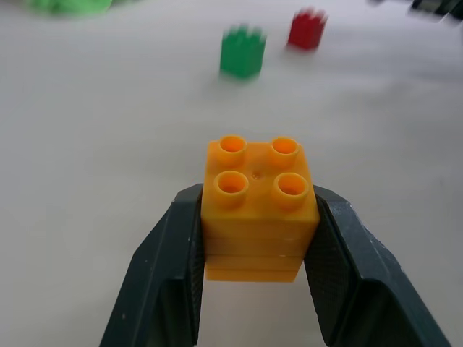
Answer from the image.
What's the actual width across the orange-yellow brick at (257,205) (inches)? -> 1.2 in
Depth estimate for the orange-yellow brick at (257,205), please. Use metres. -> 0.077 m
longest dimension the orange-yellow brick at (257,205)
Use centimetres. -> 4.6 cm
